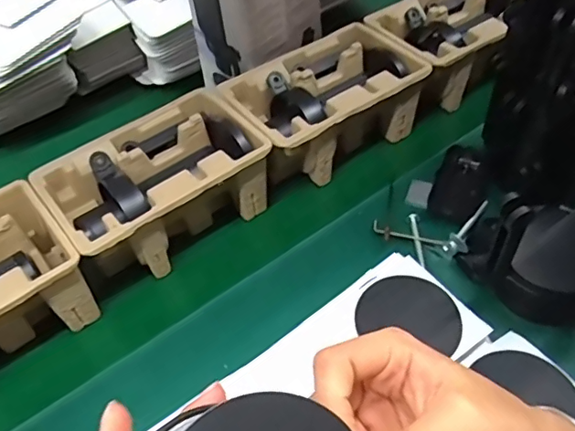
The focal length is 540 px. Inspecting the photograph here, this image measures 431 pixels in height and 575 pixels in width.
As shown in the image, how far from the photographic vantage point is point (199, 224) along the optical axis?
0.625 meters

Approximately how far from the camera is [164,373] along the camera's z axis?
1.766 feet

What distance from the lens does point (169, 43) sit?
0.772 metres

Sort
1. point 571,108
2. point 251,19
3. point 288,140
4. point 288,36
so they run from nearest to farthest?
point 571,108 < point 288,140 < point 251,19 < point 288,36

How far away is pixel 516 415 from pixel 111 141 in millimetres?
503

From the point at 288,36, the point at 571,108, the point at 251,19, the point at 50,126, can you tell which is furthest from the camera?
the point at 50,126

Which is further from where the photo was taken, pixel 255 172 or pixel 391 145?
pixel 391 145

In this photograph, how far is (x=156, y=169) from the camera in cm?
60.1

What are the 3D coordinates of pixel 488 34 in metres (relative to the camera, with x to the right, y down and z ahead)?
(0.248, -0.224, 0.661)

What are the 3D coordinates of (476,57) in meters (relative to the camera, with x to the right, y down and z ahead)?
(0.245, -0.205, 0.695)

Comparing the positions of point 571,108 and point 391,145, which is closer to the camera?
point 571,108

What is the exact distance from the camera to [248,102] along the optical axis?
656mm

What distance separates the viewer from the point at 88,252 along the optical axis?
1.625 ft

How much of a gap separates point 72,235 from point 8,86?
1.082 ft

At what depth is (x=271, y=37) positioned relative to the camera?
2.241ft

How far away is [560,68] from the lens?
1.541 feet

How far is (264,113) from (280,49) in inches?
4.00

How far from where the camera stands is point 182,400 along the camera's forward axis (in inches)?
21.23

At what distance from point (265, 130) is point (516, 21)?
0.878ft

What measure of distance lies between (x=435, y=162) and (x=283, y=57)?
22.9 cm

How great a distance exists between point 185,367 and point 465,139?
0.410 m

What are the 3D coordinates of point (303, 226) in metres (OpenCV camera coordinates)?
(0.020, 0.013, 0.687)

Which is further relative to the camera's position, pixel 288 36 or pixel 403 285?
pixel 288 36
